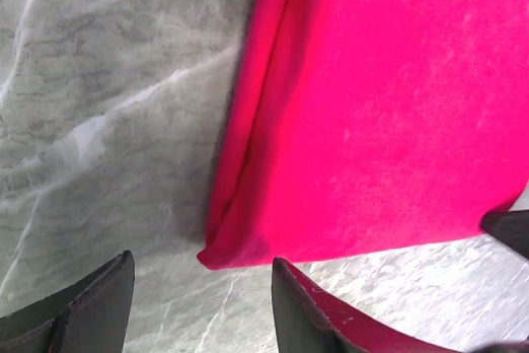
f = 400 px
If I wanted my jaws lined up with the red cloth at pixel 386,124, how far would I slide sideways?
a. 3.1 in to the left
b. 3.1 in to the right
b.
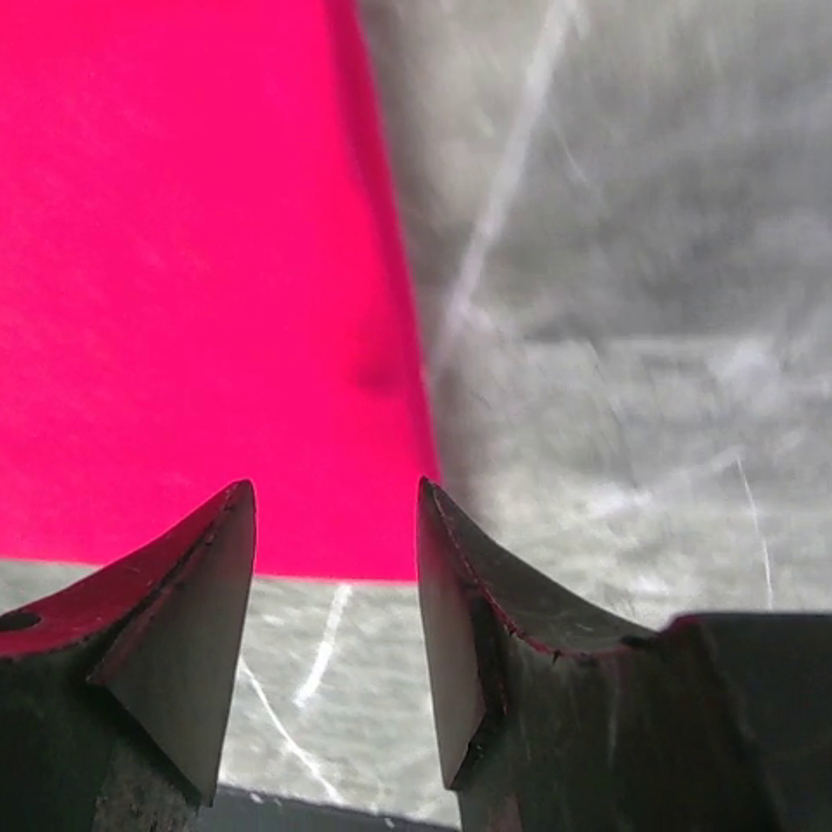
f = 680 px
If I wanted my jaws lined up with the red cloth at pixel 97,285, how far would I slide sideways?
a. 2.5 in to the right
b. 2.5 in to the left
b.
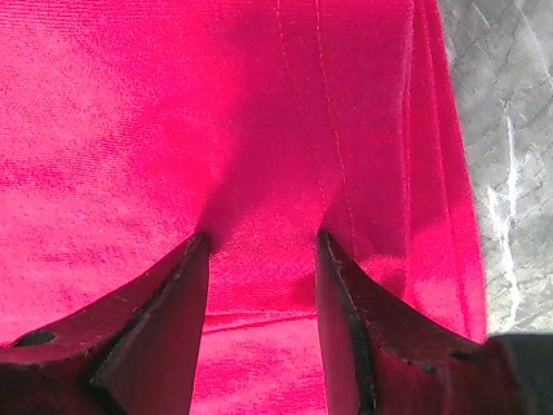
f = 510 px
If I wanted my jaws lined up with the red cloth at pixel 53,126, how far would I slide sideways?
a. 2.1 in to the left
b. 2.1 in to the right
a.
